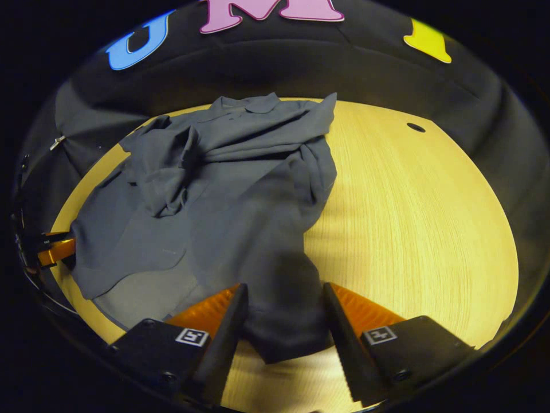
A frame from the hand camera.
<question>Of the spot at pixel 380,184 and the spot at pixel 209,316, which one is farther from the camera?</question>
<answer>The spot at pixel 380,184 is more distant.</answer>
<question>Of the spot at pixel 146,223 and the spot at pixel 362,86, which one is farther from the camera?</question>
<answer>The spot at pixel 362,86 is more distant.</answer>
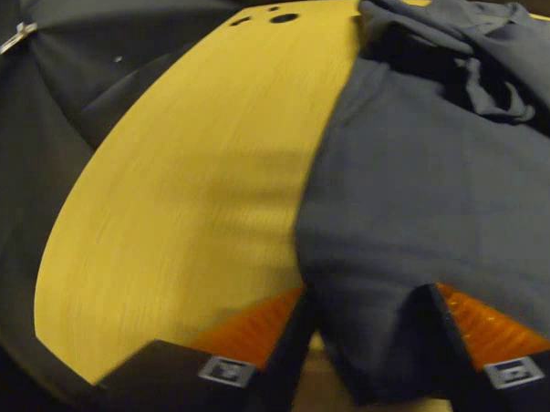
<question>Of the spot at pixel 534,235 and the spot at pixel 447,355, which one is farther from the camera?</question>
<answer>The spot at pixel 534,235 is more distant.</answer>
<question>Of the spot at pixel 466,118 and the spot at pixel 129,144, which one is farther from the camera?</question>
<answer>The spot at pixel 129,144 is more distant.</answer>
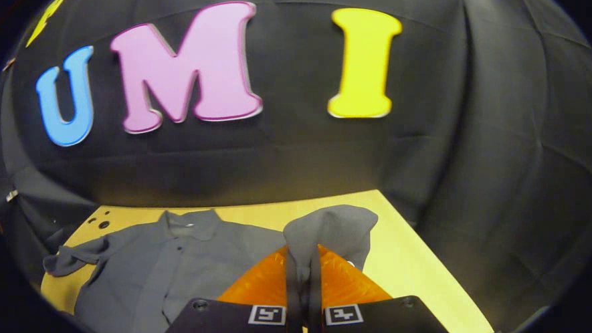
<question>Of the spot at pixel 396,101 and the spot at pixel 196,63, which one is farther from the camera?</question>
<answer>The spot at pixel 396,101 is more distant.</answer>
